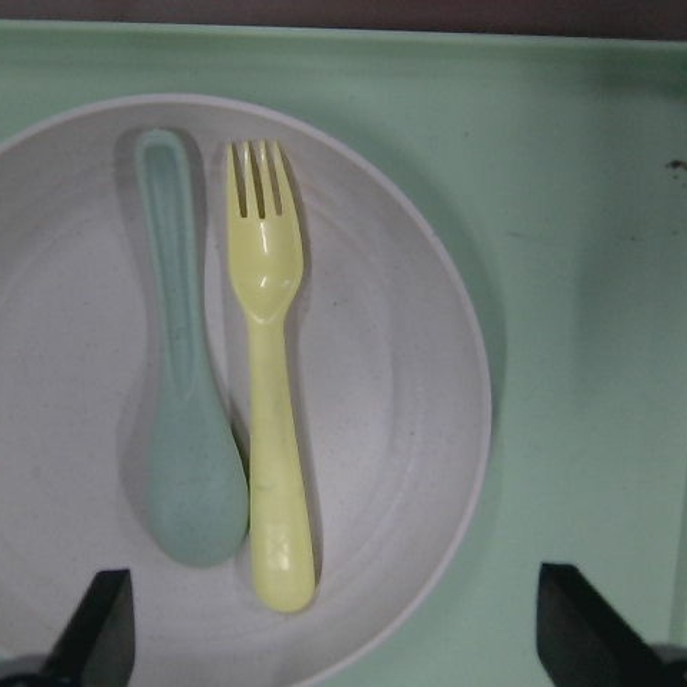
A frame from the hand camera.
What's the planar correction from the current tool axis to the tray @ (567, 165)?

right by 8.6 centimeters; up by 11.2 centimeters

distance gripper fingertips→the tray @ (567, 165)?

16.3 centimeters

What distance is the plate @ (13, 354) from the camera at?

23.1 centimeters

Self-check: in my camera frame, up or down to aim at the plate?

up

